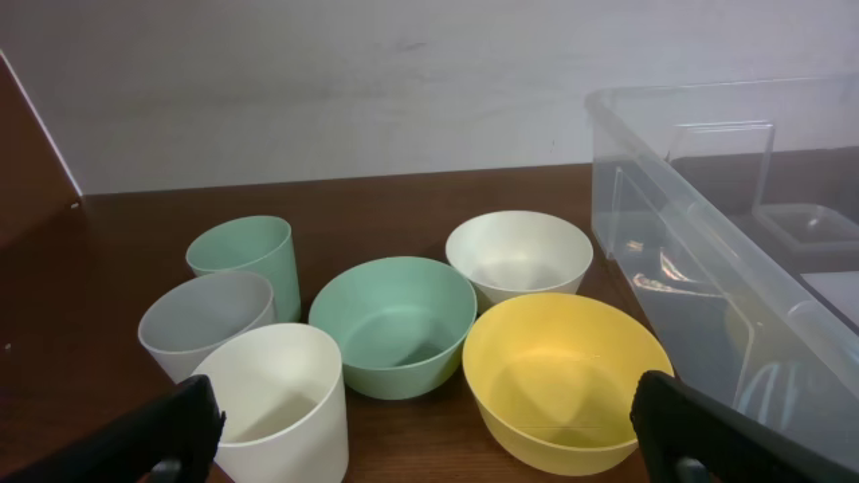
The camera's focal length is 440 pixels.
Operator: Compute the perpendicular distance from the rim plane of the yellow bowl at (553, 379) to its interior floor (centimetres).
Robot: 5
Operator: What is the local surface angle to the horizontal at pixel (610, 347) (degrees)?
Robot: 75
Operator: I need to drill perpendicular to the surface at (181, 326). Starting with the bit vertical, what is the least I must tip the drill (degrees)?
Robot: 77
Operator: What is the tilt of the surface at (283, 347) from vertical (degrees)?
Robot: 7
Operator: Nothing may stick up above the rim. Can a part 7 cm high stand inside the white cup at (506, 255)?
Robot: No.
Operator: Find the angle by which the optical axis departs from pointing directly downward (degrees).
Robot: 58
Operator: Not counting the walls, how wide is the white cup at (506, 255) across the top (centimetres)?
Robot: 11
